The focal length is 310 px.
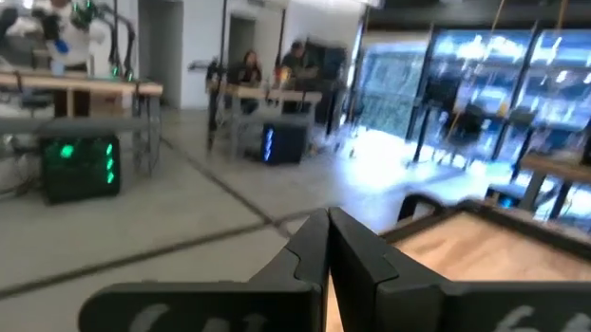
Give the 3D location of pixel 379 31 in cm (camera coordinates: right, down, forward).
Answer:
(147.1, -235.3, 536.7)

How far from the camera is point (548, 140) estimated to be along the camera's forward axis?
3548 millimetres

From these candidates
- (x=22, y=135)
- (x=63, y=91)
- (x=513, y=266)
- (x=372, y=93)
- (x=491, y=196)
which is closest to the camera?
(x=513, y=266)

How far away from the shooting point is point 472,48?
4.422 meters

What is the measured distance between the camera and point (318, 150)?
15.281 ft

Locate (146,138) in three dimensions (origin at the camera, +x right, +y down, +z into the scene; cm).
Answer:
(-144.7, -26.3, 299.4)

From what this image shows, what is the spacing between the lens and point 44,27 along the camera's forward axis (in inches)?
102.47

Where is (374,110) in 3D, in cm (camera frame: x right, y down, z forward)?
(142.9, -100.1, 554.1)

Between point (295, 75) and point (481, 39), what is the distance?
109.81 inches

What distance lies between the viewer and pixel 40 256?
1.679m

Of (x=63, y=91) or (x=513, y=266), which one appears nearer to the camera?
(x=513, y=266)

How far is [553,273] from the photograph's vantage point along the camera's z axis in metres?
0.547

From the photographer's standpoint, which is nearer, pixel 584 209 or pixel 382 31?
pixel 584 209

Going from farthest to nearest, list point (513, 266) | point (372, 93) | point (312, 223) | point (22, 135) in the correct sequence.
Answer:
point (372, 93)
point (22, 135)
point (513, 266)
point (312, 223)

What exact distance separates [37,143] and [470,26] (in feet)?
17.354

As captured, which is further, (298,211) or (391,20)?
(391,20)

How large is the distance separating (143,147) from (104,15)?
1217 millimetres

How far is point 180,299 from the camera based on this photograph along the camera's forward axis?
0.036 meters

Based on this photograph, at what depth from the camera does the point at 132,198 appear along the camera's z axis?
8.063 ft

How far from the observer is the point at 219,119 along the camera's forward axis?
3974mm

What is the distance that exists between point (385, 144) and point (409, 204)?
4.980 metres

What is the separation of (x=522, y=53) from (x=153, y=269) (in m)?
4.933

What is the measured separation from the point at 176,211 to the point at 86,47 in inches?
69.48
